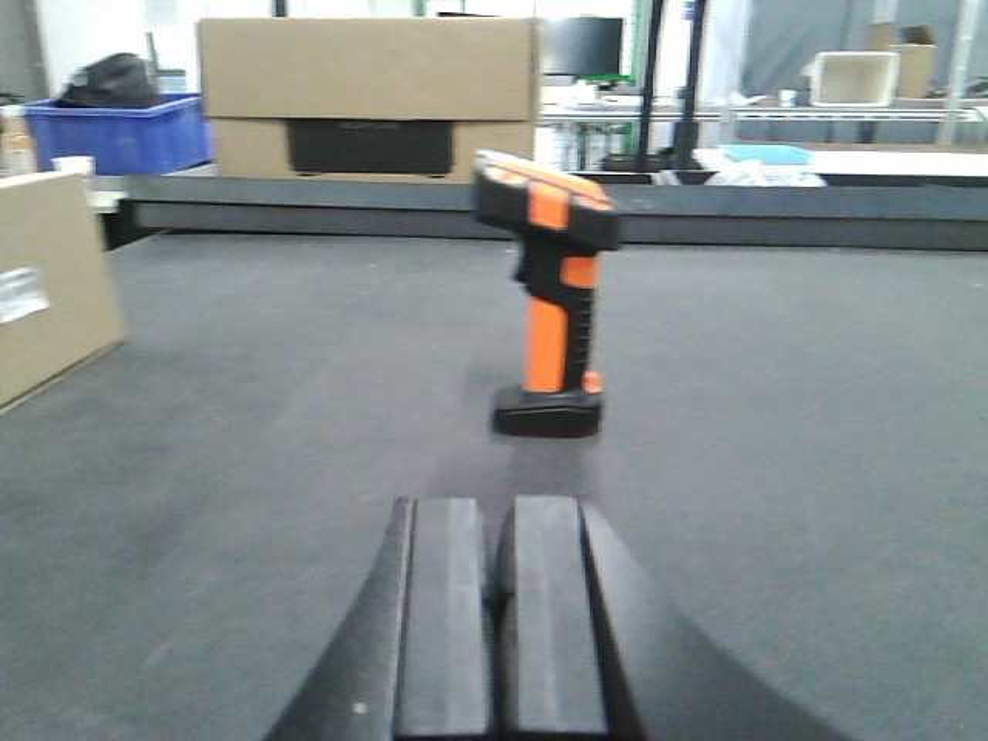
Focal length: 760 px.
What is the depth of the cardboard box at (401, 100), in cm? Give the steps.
Actual size ≈ 49.1 cm
Edge pixels: (204, 100), (536, 100)
Size in pixels = 536 - 204 = 332 px
Depth = focal length · actual size / size in pixels = 760 · 49.1 / 332 = 112.4 cm
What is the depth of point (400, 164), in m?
1.16
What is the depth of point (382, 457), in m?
0.50
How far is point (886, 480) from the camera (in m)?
0.47
